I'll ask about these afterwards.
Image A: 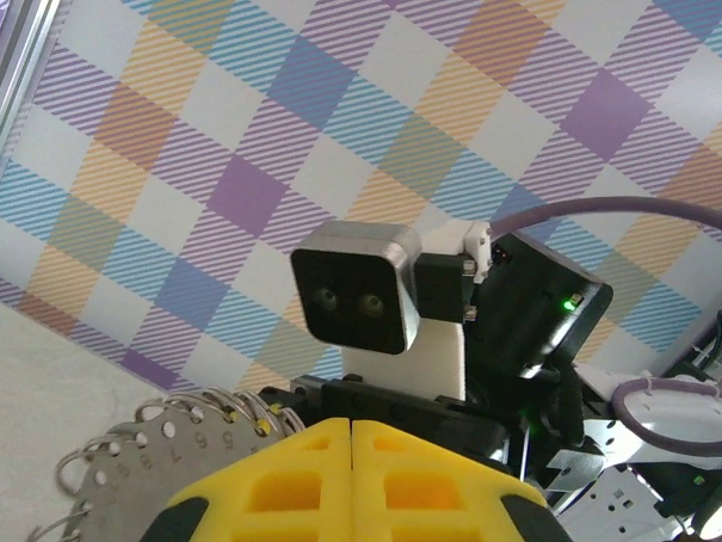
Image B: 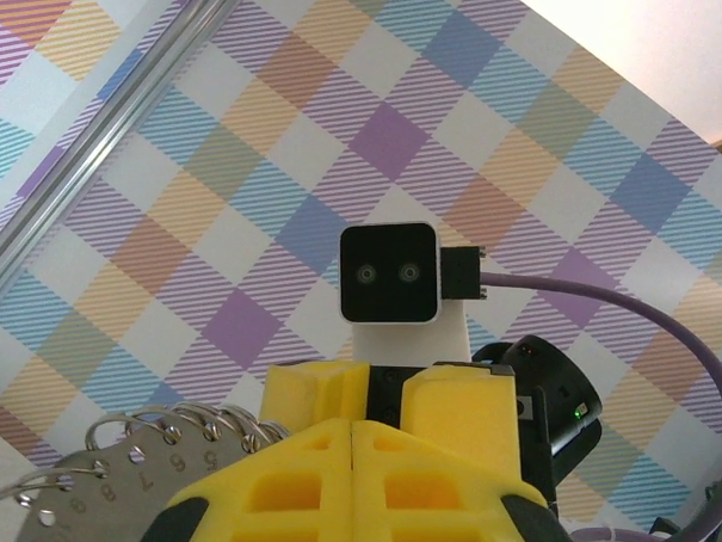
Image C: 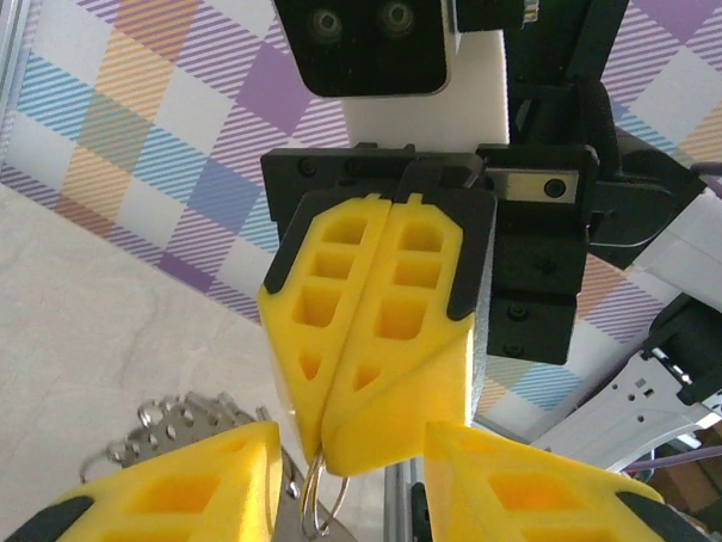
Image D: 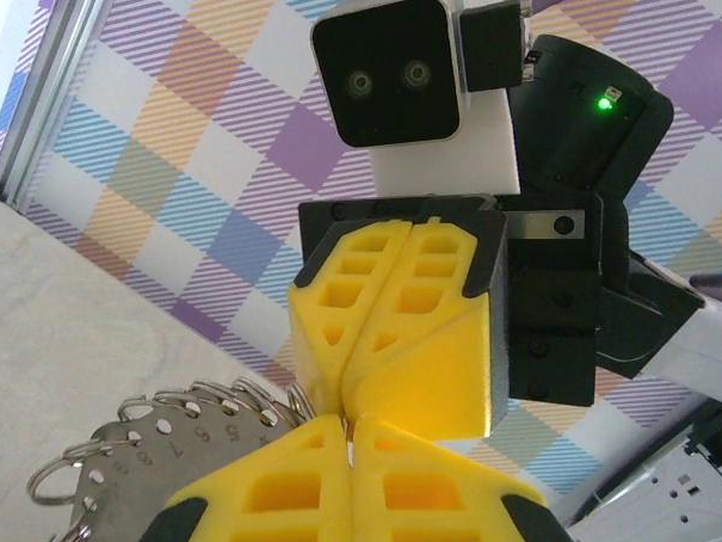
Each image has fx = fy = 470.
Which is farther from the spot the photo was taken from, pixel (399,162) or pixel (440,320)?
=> Pixel (399,162) sits farther back.
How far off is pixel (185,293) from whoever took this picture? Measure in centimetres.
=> It's about 72.5 cm away.
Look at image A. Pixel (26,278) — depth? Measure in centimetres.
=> The camera is 69.2 cm from pixel (26,278).
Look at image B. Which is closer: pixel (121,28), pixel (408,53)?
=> Pretty sure it's pixel (121,28).
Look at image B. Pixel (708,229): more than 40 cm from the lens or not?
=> yes
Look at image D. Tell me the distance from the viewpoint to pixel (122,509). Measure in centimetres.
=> About 12.5 cm.
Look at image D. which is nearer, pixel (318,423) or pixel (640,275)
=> Pixel (318,423) is in front.
